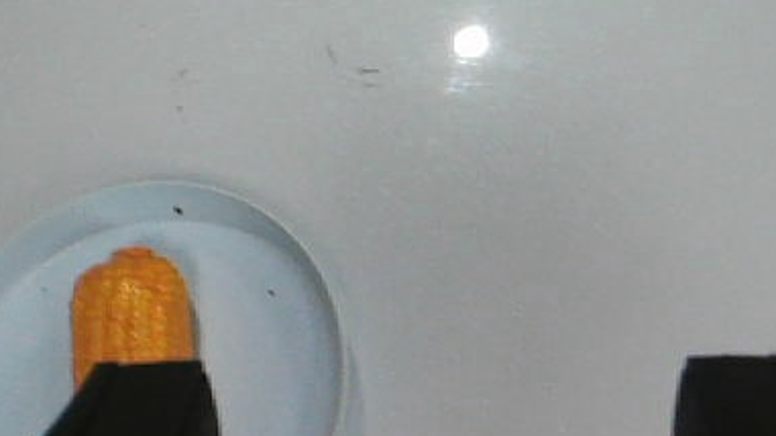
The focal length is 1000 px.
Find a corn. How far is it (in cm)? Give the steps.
Pixel: (131, 310)
Edges: (71, 324), (188, 296)
Size in pixels = √((188 - 71)² + (324 - 296)²) = 120 px
Physical size ≈ 4.6 cm
Distance = focal length · physical size / size in pixels = 1000 · 4.6 / 120 = 38.3 cm
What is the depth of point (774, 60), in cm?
44.8
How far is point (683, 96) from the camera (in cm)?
44.7
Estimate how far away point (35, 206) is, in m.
0.470
